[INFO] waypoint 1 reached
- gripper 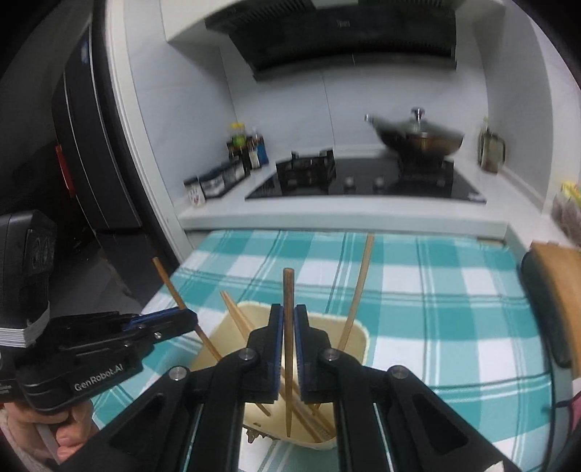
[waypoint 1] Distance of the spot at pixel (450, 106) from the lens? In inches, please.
24.3 in.
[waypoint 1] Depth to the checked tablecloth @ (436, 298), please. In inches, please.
13.0 in.
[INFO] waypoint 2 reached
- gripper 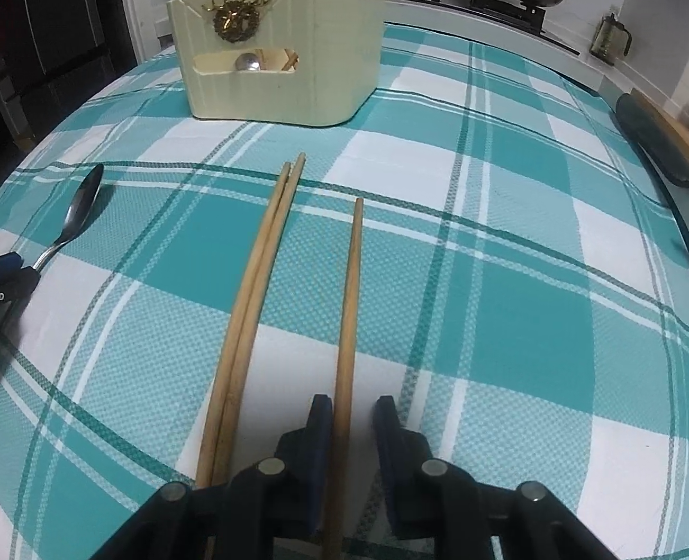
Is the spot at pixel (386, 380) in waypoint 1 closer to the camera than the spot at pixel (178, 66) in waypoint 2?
Yes.
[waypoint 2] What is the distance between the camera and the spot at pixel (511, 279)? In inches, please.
6.3 in.
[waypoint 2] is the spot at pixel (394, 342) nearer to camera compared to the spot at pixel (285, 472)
No.
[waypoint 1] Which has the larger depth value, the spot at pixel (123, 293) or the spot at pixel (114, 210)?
The spot at pixel (123, 293).
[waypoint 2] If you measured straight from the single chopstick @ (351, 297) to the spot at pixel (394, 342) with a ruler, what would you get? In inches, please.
1.2 in.
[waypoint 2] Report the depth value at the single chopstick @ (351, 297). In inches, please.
5.9 in.
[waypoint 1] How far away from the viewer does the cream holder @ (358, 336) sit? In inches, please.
7.7 in.
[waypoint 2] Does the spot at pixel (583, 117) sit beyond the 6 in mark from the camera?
Yes.
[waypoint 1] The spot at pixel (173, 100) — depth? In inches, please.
24.6 in.
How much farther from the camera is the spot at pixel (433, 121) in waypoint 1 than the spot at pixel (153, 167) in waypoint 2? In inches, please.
19.1 in.
